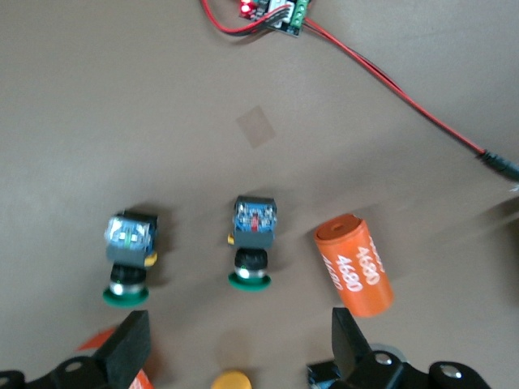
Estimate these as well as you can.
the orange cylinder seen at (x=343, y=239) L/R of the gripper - right
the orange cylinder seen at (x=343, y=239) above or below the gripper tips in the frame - above
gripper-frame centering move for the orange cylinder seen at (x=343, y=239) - 3.0 inches right, then 0.8 inches up
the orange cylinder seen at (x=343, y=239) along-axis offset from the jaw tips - 3.5 inches
